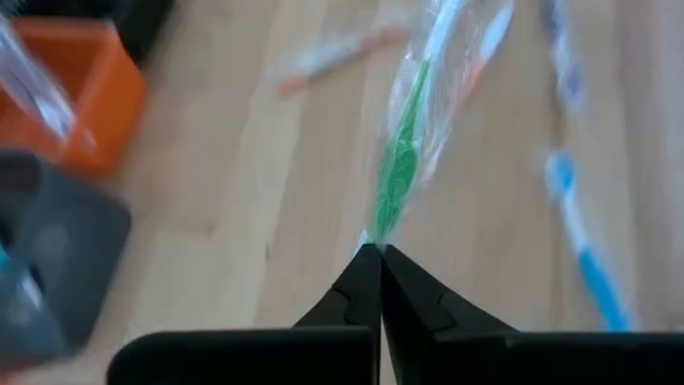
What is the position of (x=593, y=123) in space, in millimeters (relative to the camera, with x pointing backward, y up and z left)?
(-242, 51, -176)

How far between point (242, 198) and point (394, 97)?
0.142 meters

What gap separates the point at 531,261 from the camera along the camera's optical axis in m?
0.219

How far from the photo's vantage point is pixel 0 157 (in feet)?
0.698

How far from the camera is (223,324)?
0.236m

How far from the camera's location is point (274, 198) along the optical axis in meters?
0.261

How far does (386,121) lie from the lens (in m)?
0.267

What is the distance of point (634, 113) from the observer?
0.240 meters

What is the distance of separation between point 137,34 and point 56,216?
0.181 m

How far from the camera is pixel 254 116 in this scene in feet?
0.942

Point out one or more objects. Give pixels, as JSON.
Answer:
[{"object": "green-handled toothbrush", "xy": [401, 170]}]

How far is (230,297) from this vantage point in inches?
9.48

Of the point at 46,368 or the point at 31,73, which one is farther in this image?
the point at 31,73

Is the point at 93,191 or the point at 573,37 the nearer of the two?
the point at 93,191

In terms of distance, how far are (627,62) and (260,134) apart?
0.283 meters

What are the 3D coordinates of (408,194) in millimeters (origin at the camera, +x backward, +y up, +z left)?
(-246, 1, -45)

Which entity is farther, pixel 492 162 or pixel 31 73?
pixel 31 73

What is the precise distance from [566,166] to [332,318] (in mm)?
236
